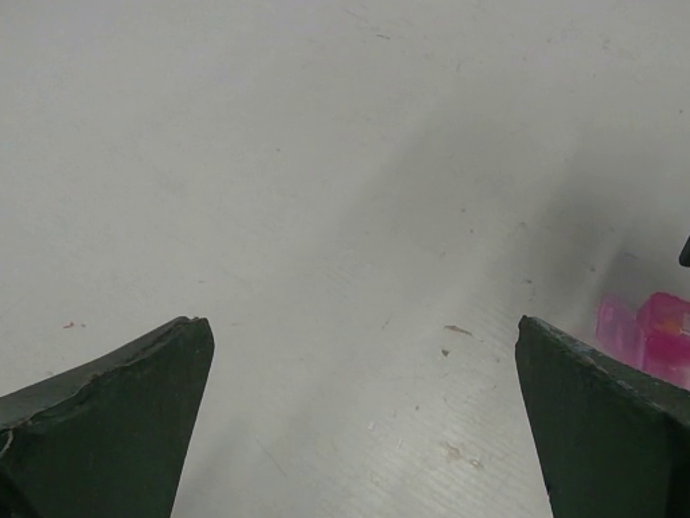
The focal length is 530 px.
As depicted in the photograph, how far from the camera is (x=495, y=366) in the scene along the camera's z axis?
286 millimetres

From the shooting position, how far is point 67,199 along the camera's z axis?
341mm

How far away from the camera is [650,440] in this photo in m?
0.077

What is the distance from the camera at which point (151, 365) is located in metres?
0.112

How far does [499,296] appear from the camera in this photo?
0.309 m

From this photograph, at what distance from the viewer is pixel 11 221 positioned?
0.332 meters

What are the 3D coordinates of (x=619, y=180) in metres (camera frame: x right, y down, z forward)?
(0.190, -0.054, 0.358)

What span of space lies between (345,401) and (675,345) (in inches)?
6.87

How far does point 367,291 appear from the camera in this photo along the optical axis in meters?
0.309

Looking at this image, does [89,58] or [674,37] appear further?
[674,37]

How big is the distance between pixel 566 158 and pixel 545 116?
0.137 feet

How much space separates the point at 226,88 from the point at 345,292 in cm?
19.4

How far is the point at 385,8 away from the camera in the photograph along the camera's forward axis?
0.454 m

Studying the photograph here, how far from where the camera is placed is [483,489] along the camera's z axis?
25.2cm

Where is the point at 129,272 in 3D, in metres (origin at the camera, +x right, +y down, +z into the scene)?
(-0.127, 0.008, 0.314)

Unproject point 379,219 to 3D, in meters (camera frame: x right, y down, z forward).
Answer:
(0.022, -0.025, 0.336)

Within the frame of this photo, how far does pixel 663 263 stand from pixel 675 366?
0.084m

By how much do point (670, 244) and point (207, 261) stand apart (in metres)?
0.291

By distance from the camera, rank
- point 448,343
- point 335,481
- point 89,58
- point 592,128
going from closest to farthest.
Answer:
point 335,481, point 448,343, point 592,128, point 89,58

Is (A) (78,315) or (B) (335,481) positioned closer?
(B) (335,481)

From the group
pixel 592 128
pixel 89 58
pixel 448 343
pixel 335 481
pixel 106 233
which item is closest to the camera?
pixel 335 481

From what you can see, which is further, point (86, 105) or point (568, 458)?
point (86, 105)

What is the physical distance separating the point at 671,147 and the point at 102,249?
0.395m
